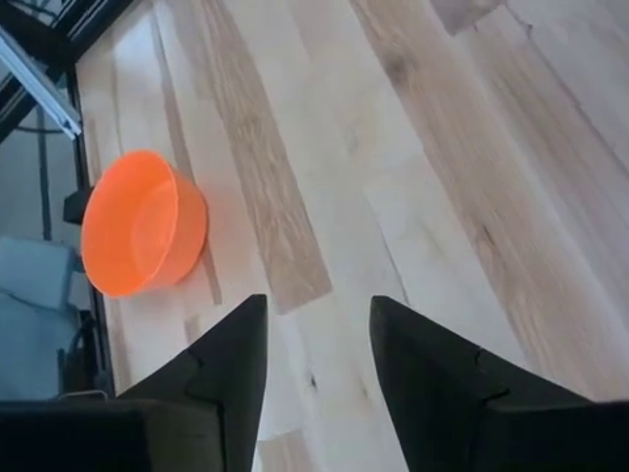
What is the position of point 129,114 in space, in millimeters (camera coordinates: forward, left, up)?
(431, 196, 128)

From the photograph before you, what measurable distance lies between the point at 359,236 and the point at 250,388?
0.666ft

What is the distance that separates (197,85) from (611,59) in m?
0.31

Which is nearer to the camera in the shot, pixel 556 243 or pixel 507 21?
pixel 556 243

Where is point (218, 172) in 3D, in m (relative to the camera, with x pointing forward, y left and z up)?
(0.350, 0.081, 0.053)

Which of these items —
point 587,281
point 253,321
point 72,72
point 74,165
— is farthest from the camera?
point 72,72

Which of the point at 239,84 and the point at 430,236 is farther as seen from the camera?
the point at 239,84

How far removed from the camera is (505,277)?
230 millimetres

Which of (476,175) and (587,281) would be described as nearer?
(587,281)

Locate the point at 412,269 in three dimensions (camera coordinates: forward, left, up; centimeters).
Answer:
(25.5, -5.7, -2.0)

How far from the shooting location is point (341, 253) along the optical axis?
0.28 meters

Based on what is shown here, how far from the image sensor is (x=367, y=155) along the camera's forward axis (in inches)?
11.20

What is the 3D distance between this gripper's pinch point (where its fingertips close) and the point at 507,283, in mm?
155

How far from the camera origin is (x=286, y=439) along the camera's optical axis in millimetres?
272

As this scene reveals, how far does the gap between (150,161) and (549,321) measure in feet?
0.99

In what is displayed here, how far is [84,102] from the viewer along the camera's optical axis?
48.4 centimetres

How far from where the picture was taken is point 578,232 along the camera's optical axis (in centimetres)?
21.8

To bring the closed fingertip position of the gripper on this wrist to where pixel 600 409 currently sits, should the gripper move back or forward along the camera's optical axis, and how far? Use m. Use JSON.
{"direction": "back", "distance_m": 0.068}

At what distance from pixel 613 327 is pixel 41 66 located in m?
0.61

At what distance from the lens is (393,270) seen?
260 millimetres

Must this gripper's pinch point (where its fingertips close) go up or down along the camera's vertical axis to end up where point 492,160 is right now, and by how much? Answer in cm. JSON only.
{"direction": "up", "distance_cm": 6.1}

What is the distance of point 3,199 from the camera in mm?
564

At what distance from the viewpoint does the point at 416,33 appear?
285mm

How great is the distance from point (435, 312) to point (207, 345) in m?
0.19

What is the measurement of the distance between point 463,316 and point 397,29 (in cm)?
19.3

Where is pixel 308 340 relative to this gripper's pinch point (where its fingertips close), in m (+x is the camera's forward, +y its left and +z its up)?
(0.169, 0.005, -0.049)

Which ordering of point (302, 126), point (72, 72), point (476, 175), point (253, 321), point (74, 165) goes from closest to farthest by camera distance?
point (253, 321) → point (476, 175) → point (302, 126) → point (74, 165) → point (72, 72)
